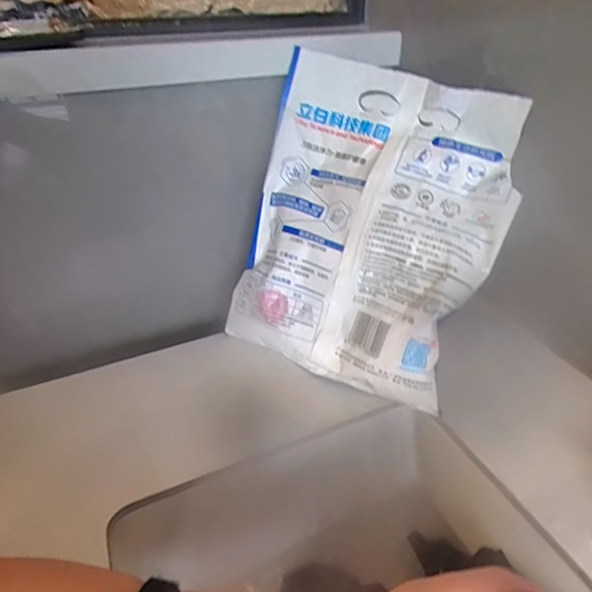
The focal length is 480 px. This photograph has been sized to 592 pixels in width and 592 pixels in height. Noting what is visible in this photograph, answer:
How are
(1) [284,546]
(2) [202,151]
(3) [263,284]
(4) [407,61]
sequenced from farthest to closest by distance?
(2) [202,151] → (4) [407,61] → (3) [263,284] → (1) [284,546]

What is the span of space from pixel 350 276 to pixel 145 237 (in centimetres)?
38.4

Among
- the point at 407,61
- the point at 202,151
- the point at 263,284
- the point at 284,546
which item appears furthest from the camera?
the point at 202,151

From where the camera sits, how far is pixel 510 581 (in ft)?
0.92

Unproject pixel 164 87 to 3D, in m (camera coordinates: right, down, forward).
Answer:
(-0.128, -0.202, 0.463)

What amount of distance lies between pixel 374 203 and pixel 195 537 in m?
0.34

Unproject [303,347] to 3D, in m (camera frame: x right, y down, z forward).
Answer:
(0.008, 0.053, 0.490)

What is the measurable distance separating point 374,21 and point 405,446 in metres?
0.50

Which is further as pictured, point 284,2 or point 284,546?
point 284,2

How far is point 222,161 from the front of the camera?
0.64 m

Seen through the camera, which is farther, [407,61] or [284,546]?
[407,61]

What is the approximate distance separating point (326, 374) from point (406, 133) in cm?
25.7

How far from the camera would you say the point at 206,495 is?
408 mm

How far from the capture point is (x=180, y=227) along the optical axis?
72.9 cm

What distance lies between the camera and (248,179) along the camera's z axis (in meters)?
0.68

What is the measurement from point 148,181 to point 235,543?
0.45 m

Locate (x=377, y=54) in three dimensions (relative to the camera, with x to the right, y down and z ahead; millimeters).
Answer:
(93, -275, 542)

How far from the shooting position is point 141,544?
39.4 centimetres

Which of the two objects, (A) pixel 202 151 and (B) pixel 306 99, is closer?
(B) pixel 306 99

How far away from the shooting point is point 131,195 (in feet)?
2.13

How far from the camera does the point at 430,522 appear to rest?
46.6 cm

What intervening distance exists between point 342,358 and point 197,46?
1.119 ft

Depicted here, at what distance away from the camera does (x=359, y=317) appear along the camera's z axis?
472 millimetres
